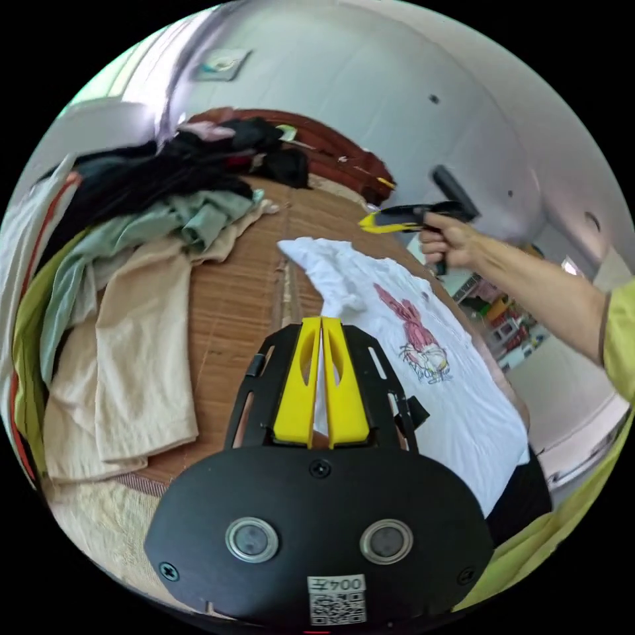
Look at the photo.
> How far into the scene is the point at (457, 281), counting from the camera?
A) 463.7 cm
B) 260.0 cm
B
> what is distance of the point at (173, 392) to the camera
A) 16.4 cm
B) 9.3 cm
A
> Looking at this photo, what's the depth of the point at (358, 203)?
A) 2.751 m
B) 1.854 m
B
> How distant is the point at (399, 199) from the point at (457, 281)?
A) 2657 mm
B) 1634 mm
B
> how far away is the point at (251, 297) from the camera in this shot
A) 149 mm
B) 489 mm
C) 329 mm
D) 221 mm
C
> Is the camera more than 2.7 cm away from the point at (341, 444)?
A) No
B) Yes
B
